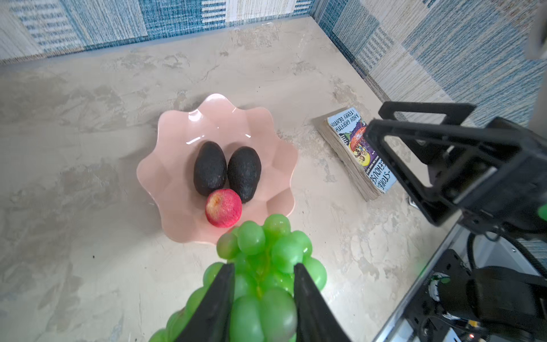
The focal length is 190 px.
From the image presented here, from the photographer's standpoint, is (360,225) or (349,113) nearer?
(360,225)

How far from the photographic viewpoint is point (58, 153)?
0.317 metres

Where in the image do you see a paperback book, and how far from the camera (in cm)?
[359,148], 44.8 cm

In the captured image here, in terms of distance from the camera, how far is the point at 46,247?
0.267 meters

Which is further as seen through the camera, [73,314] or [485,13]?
[485,13]

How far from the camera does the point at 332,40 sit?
0.720m

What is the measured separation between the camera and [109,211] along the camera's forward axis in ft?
0.991

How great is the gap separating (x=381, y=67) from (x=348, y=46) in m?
0.142

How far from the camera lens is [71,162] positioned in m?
0.316

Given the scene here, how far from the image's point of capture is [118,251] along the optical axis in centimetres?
28.5

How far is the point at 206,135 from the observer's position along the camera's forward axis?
372 millimetres

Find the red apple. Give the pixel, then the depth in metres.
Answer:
(223,208), 0.279 metres

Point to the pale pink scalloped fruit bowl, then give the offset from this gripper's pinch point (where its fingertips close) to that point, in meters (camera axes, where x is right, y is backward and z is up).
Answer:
(218, 109), offset (-0.087, -0.275, 0.153)

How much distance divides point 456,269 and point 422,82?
453mm

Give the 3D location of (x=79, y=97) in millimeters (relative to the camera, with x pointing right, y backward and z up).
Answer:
(-350, -362, 120)

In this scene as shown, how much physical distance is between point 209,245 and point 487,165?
32.7 cm

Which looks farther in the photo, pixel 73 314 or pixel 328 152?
pixel 328 152

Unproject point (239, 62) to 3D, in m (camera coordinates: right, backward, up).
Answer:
(-0.065, -0.500, 0.251)

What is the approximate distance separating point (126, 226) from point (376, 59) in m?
0.782

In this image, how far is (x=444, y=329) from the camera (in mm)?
345
